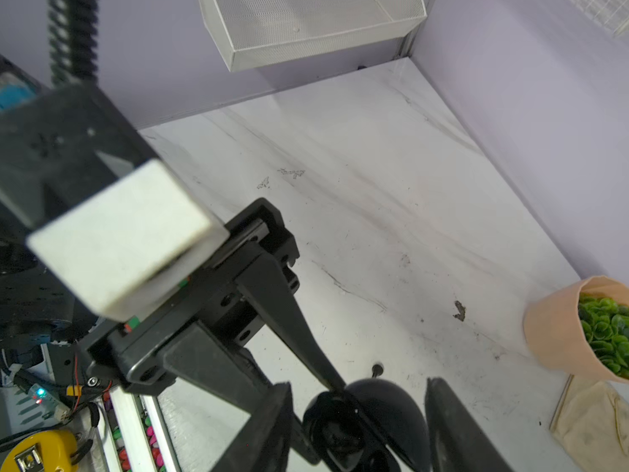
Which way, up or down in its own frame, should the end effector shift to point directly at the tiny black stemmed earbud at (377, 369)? down
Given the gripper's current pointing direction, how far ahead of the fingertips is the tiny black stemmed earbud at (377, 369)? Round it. 23 centimeters
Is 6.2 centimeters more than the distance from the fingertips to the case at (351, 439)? yes
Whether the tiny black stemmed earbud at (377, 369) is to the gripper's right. yes
